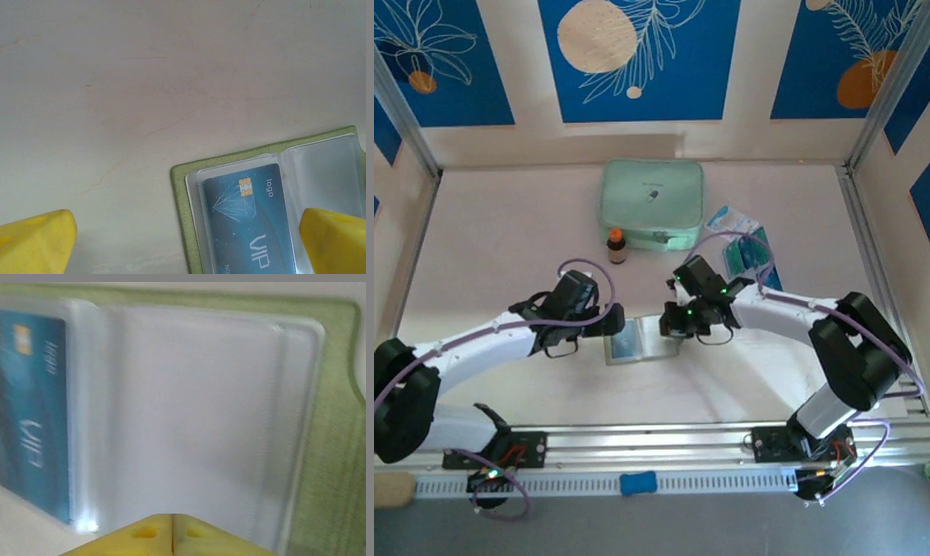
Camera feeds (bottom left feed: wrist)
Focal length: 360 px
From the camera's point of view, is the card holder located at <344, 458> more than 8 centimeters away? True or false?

True

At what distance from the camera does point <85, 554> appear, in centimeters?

7.1 centimeters

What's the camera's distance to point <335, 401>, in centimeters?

10.1 centimeters

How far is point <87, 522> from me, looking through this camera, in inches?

6.3 inches

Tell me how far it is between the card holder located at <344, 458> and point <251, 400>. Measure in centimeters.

3.1 centimeters

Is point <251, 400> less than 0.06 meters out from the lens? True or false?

False

